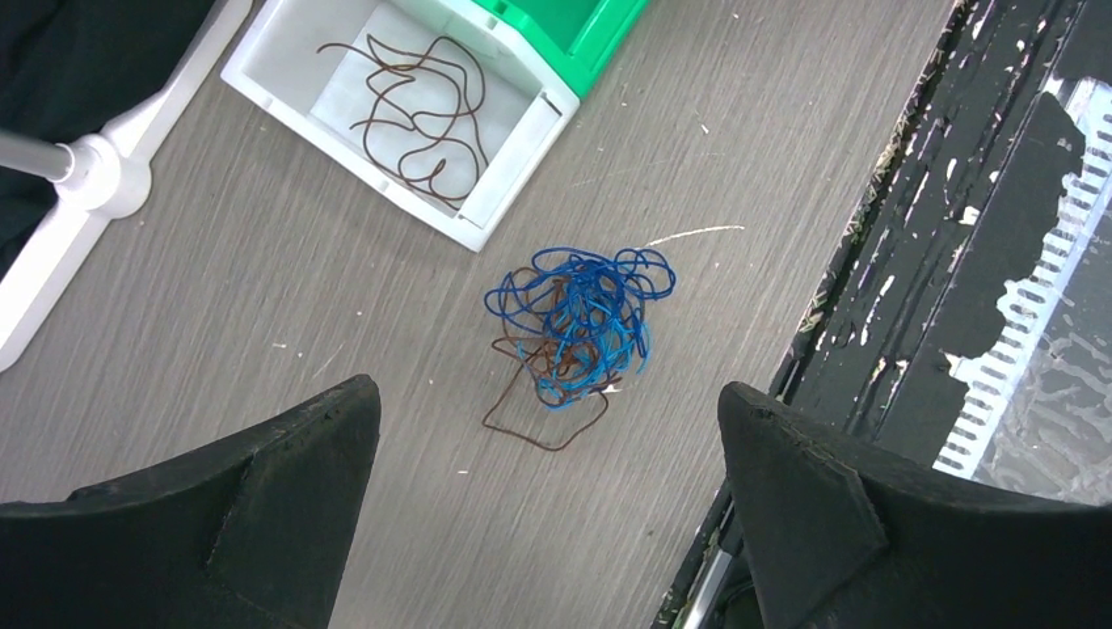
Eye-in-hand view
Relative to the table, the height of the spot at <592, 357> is 3.4 centimeters.
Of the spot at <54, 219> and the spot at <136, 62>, the spot at <54, 219> is lower.
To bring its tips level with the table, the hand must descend 24.9 centimeters.
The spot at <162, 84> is 2.8 centimeters above the table.
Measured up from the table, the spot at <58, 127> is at 4.9 centimeters.
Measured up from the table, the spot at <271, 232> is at 0.0 centimeters.
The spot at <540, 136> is 3.6 centimeters above the table.
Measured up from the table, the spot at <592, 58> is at 3.7 centimeters.
